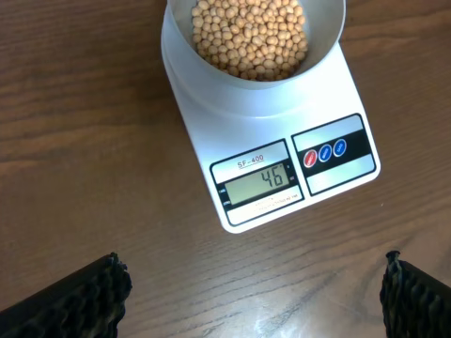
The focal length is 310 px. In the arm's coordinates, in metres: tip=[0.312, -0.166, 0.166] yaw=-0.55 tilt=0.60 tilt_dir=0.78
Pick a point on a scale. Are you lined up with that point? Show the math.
Scale: at (281, 136)
Spot straight below the gripper: (223, 232)
Gap right in the image ≈ 0.045 m
Gap up in the image ≈ 0.082 m
Image right, in the arm's axes = (cos(yaw), sin(yaw)) = (cos(-0.55), sin(-0.55)) = (0.853, -0.523)
Image up, in the arm's axes = (-sin(yaw), cos(yaw)) = (0.523, 0.853)
Move = gap right × image right + gap up × image up = 0.045 × (0.853, -0.523) + 0.082 × (0.523, 0.853) = (0.081, 0.046) m
Target = tip + move = (0.312, -0.166) + (0.081, 0.046) = (0.393, -0.120) m
Length of the move = √(0.081² + 0.046²) = 0.093 m
Lined up (within 0.02 m)? 0.093 ≥ 0.02, so no
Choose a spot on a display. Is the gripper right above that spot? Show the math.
Display: at (260, 182)
Spot straight below the gripper: (223, 232)
Gap right in the image ≈ 0.029 m
Gap up in the image ≈ 0.042 m
Image right, in the arm's axes = (cos(yaw), sin(yaw)) = (cos(-0.55), sin(-0.55)) = (0.853, -0.523)
Image up, in the arm's axes = (-sin(yaw), cos(yaw)) = (0.523, 0.853)
Move = gap right × image right + gap up × image up = 0.029 × (0.853, -0.523) + 0.042 × (0.523, 0.853) = (0.047, 0.021) m
Target = tip + move = (0.312, -0.166) + (0.047, 0.021) = (0.359, -0.145) m
Length of the move = √(0.047² + 0.021²) = 0.051 m
Lined up (within 0.02 m)? 0.051 ≥ 0.02, so no
